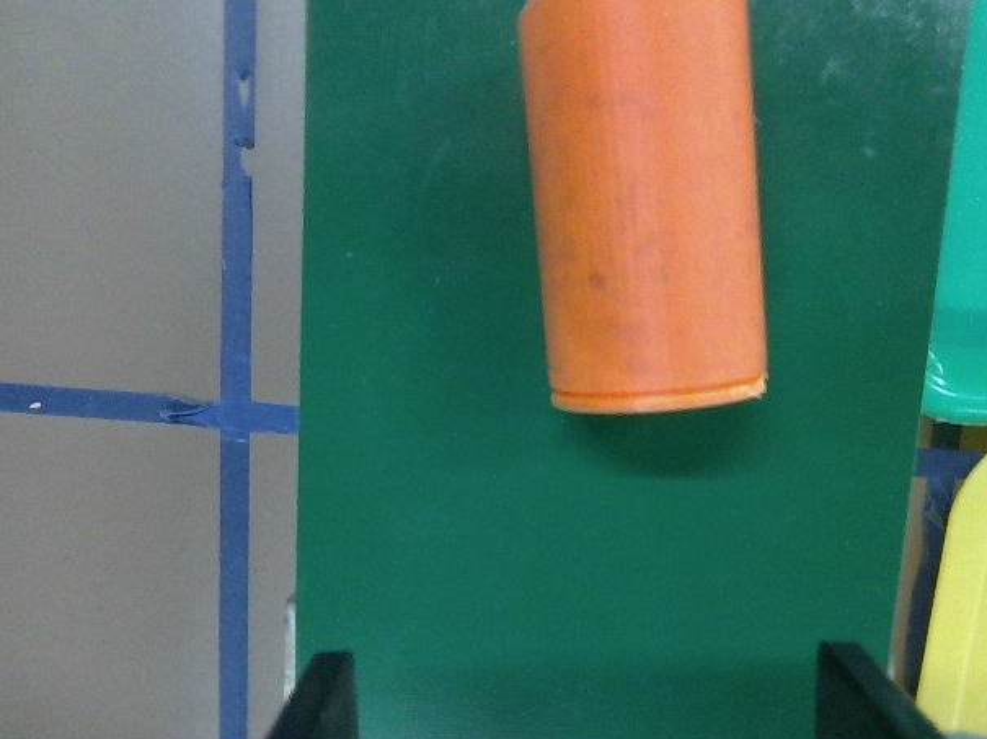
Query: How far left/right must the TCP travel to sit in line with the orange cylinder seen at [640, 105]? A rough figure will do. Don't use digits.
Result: Right one centimetre.
